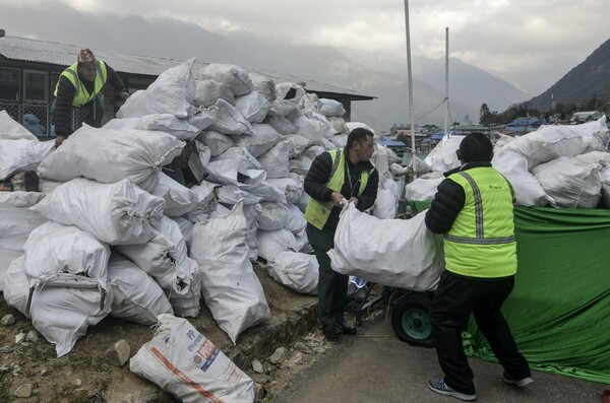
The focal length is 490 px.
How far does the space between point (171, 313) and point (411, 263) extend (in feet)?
5.30

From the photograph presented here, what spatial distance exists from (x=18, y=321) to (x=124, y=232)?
2.73ft

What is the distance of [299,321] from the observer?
12.9 feet

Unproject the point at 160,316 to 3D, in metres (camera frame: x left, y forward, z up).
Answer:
(0.84, 2.82, -0.67)

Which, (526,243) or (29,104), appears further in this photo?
(29,104)

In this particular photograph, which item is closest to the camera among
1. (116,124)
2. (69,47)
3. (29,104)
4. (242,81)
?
(116,124)

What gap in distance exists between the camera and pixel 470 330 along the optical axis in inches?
148

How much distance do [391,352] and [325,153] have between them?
163 cm

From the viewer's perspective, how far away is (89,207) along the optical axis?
3131 millimetres

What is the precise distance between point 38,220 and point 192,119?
162 centimetres

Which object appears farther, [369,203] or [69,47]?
[69,47]

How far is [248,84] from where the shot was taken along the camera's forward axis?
5320 mm

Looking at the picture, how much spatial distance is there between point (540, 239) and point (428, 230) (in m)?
0.97

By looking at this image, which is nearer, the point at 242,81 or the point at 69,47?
the point at 242,81

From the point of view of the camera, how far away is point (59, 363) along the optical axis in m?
2.69

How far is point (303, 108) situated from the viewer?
22.4 feet

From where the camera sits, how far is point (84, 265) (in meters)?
2.84

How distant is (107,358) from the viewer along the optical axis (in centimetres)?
278

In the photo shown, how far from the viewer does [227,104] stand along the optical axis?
488 centimetres

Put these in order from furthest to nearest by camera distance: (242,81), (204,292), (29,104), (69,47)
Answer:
1. (69,47)
2. (29,104)
3. (242,81)
4. (204,292)

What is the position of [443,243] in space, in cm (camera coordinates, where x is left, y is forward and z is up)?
(-91, 317, -27)

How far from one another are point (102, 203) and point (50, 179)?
980mm

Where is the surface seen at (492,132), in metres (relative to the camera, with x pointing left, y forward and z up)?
(-4.06, 10.49, 1.50)
